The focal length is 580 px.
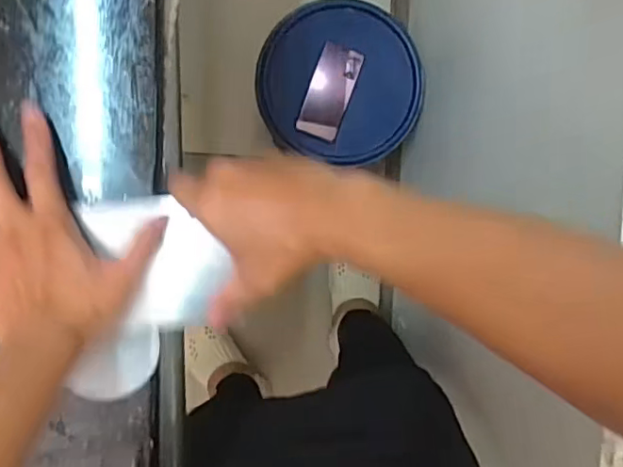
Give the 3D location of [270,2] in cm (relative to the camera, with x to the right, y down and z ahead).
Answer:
(-9.3, -51.6, 129.6)

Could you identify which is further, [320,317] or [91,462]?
[320,317]

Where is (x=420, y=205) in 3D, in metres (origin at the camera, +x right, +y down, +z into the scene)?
(0.059, -0.015, 0.316)

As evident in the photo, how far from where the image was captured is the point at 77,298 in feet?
1.251

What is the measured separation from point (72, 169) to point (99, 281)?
88 millimetres

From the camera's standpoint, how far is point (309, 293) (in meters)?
1.271

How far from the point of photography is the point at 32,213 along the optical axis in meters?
0.388

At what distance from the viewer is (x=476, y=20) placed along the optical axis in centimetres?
82.4

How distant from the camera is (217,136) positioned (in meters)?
1.336

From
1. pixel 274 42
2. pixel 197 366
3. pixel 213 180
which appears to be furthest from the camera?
pixel 197 366

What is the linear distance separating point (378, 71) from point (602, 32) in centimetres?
52.4

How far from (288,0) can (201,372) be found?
84.1 centimetres

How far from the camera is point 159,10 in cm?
42.2

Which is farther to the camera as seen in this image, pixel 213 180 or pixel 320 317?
pixel 320 317

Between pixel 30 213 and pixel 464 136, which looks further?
pixel 464 136

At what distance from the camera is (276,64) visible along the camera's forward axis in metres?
1.013

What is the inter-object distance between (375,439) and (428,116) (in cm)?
60.4

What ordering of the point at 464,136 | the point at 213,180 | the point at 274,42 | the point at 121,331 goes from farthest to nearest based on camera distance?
the point at 274,42, the point at 464,136, the point at 121,331, the point at 213,180

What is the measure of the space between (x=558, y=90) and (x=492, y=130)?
150mm

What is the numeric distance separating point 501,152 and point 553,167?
0.123 metres

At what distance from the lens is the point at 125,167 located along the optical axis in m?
0.422

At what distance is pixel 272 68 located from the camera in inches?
39.86

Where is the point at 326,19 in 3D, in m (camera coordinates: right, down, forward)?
(0.026, -0.374, 1.018)
